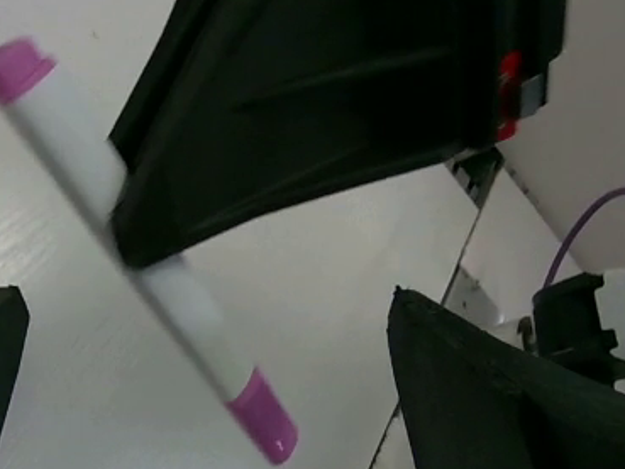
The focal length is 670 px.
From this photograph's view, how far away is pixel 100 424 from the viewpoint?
38.8 cm

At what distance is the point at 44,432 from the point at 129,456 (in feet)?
0.184

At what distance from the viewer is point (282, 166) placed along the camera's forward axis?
5.56 inches

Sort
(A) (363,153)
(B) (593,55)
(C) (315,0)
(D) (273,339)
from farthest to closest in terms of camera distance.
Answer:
1. (B) (593,55)
2. (D) (273,339)
3. (A) (363,153)
4. (C) (315,0)

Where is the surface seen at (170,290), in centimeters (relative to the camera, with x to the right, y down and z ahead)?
(-3.2, 1.2, 14.6)

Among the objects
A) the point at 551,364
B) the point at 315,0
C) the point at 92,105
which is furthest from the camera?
the point at 92,105

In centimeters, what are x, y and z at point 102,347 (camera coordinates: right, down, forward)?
(-13.2, 7.1, 40.6)

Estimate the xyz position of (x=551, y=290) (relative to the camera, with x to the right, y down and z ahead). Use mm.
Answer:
(190, 45, 561)

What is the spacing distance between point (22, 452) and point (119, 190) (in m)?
0.281

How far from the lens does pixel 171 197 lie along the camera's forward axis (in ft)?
0.415

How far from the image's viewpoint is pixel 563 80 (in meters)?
0.768

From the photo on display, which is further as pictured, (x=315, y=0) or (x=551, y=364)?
(x=315, y=0)

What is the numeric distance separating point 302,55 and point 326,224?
0.463 m

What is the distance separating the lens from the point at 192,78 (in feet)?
0.418

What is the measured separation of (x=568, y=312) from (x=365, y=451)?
191mm

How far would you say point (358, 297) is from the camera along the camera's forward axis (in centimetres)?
59.0

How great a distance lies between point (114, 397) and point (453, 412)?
332 mm

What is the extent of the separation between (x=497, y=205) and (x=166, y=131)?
0.726 metres

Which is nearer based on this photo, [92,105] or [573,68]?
[92,105]

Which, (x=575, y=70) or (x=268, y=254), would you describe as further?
(x=575, y=70)

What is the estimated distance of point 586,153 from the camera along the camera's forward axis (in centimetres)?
80.8

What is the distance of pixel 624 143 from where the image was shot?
78.3 cm

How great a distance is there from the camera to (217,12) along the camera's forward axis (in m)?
0.133
